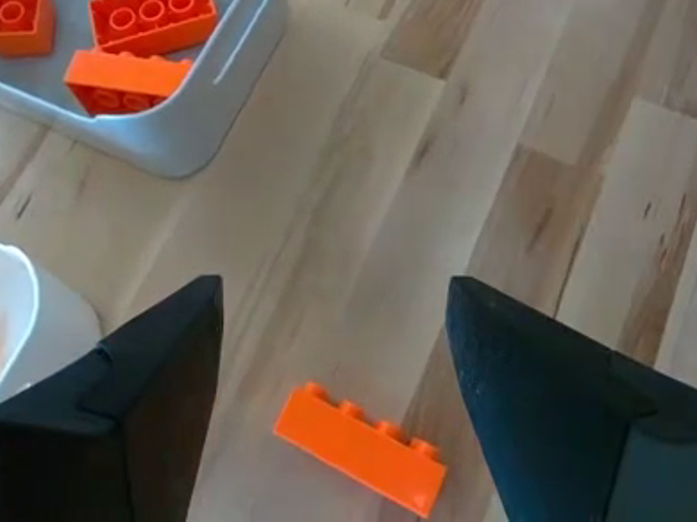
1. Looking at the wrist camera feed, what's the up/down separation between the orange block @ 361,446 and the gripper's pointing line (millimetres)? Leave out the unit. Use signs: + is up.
-104
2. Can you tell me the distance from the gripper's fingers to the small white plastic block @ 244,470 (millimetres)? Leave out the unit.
not in view
